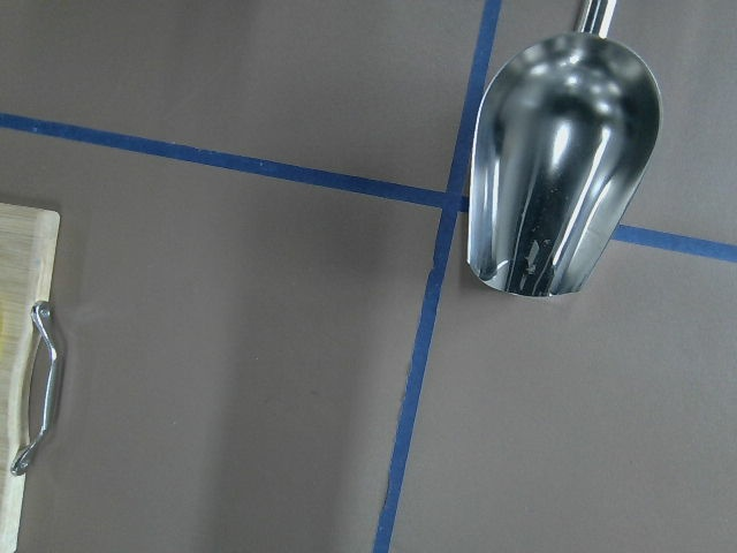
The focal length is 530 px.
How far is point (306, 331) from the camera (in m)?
0.35
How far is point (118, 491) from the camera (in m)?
0.37
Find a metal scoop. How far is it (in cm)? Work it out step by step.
Pixel: (569, 121)
Edges: (478, 114), (639, 179)
Size in pixels = sqrt((639 - 478)**2 + (179 - 114)**2) = 174 px
Actual size ~ 9.6 cm
Depth = focal length * actual size / size in pixels = 530 * 9.6 / 174 = 29.2 cm
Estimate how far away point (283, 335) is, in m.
0.35
